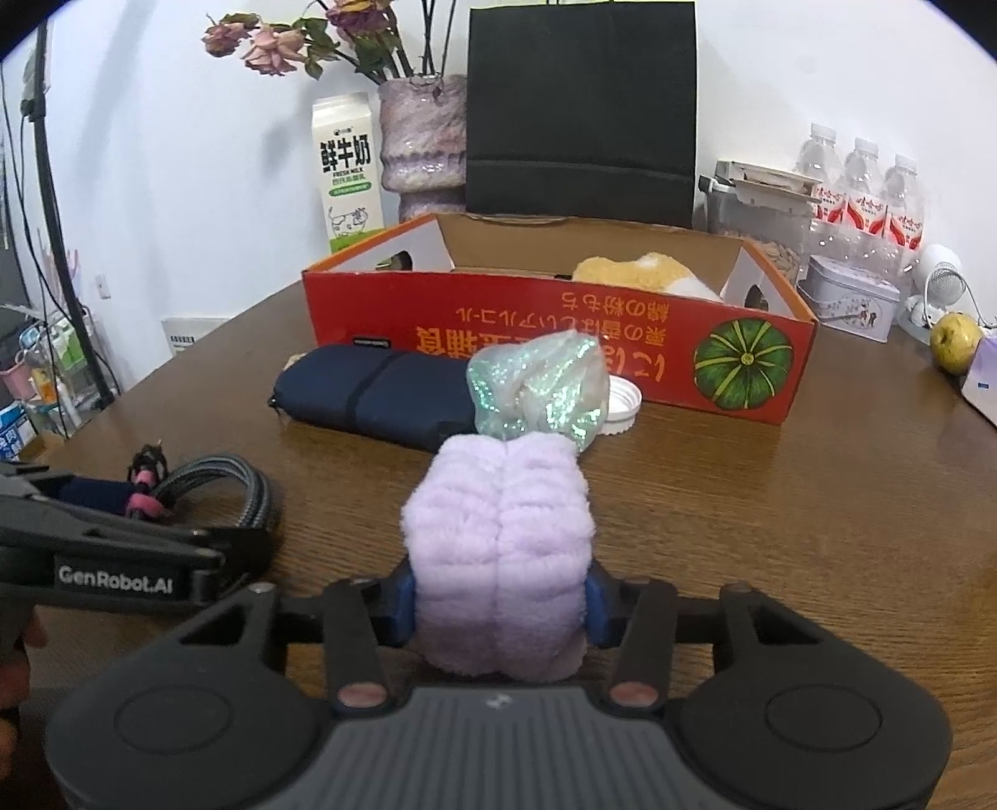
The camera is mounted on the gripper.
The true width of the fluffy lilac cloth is 0.046 m.
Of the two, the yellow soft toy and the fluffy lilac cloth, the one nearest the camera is the fluffy lilac cloth.
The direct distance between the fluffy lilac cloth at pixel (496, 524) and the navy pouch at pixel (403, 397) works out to 0.128 m.
